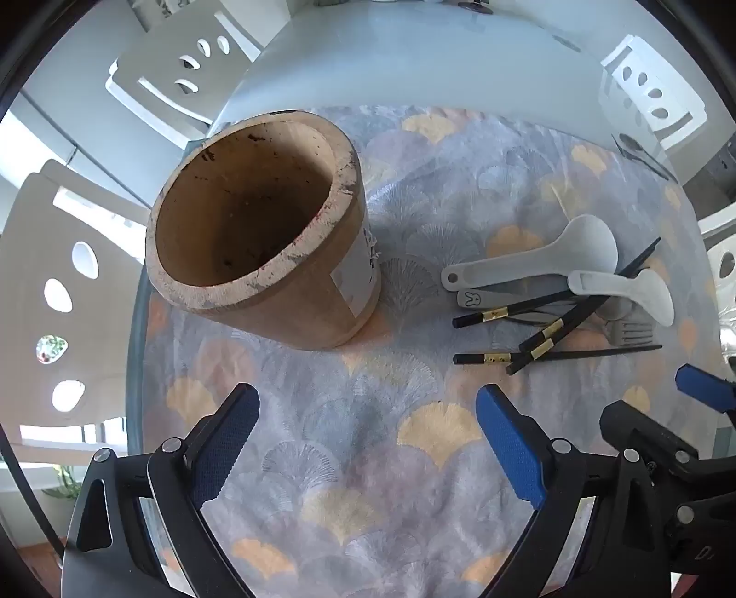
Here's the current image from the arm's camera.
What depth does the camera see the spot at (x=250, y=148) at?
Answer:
About 11.1 cm from the camera.
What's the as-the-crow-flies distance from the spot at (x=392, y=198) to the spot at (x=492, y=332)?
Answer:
It's about 12.6 cm.
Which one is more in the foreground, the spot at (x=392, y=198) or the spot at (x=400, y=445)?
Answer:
That's the spot at (x=400, y=445).
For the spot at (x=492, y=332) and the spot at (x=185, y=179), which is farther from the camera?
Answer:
The spot at (x=492, y=332) sits farther back.
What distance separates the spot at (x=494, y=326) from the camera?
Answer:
The camera is 18.4 cm from the spot at (x=494, y=326).
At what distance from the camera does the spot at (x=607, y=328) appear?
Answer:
It's roughly 17.3 cm from the lens.
